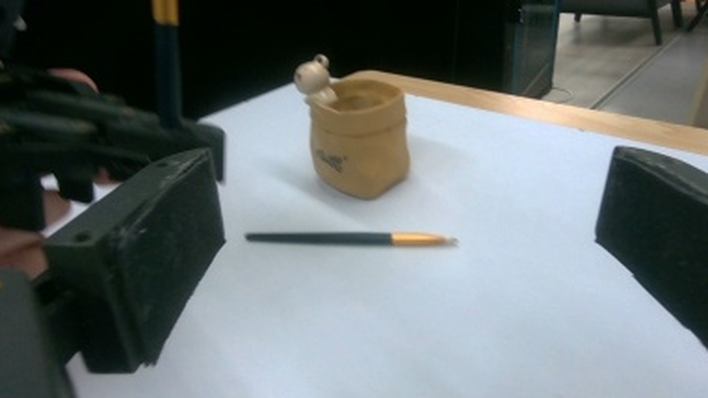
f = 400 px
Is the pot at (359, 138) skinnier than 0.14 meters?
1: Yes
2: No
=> 1
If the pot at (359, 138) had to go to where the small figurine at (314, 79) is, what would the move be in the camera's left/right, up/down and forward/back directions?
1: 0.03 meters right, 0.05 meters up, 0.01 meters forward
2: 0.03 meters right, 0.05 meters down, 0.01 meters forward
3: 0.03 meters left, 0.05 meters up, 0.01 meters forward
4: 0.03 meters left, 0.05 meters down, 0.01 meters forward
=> 3
